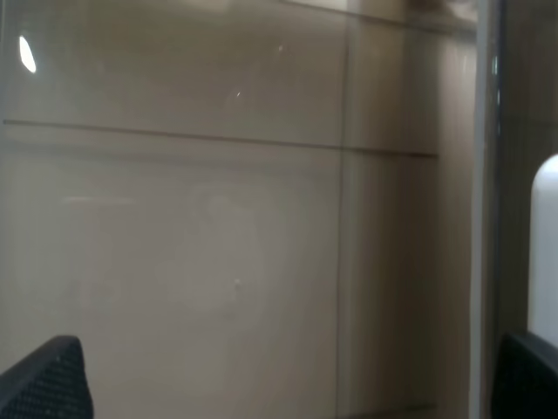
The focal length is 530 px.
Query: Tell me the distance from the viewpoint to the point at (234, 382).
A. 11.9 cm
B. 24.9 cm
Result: B
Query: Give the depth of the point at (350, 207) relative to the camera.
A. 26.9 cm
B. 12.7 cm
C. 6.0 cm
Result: A
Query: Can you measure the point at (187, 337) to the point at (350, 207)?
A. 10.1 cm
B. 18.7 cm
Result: A
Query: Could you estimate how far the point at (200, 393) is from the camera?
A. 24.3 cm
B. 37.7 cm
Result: A
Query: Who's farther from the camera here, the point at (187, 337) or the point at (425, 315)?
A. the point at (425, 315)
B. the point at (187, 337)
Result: A
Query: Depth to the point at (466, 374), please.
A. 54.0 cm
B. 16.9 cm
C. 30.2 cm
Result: C
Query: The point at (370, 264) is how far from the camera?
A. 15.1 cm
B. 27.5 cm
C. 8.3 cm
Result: B
